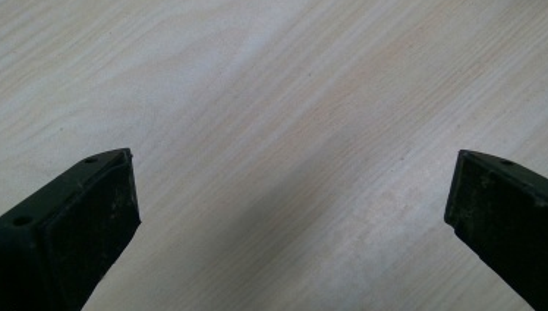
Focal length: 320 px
Input: At what distance from the camera does the surface at column 547, row 66 appear?
Output: 170 mm.
Input: Please report the distance between the lens and the surface at column 0, row 134.
Output: 148 mm.
Input: How far do you reckon the surface at column 252, row 71 is from the surface at column 283, row 247?
Output: 87 mm.
Input: Work out how far the surface at column 87, row 50 is from the camera's viewpoint.
Output: 155 mm.
